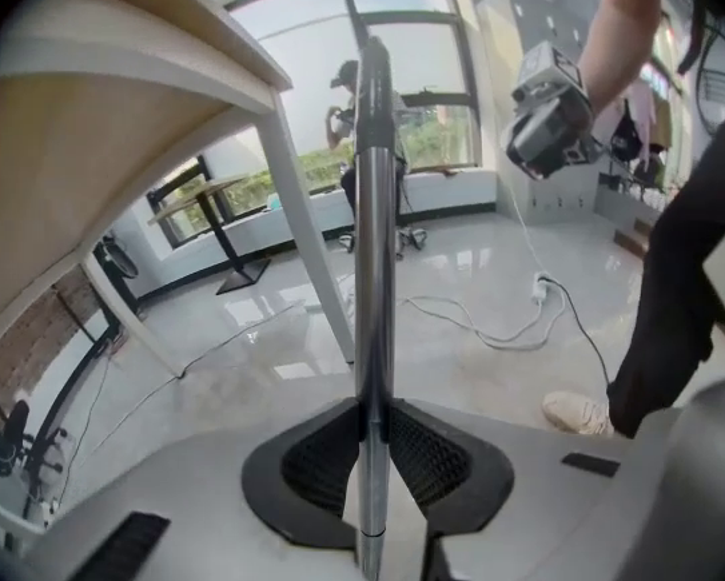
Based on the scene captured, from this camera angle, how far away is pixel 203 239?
5.042ft

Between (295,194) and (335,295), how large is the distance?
0.785 feet

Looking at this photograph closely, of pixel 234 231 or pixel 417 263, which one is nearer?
pixel 417 263

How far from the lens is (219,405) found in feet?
1.842

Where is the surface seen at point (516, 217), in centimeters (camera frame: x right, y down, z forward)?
(109.9, -54.7, 121.3)

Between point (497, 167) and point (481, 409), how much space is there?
1.655 metres

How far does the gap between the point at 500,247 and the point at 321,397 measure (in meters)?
1.141

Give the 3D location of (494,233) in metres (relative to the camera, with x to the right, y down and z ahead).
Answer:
(0.841, -0.379, 1.139)

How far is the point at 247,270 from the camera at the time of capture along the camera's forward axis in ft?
4.582

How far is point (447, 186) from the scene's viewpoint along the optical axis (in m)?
1.331

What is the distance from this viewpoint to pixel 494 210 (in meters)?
1.414

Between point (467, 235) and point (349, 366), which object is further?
point (467, 235)

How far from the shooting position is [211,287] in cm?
144.5

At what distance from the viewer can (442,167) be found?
1.499 metres

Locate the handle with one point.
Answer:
[371, 230]

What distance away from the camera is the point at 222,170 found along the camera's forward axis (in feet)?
4.693

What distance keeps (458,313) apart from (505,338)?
7.34 inches

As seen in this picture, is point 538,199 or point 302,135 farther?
point 302,135
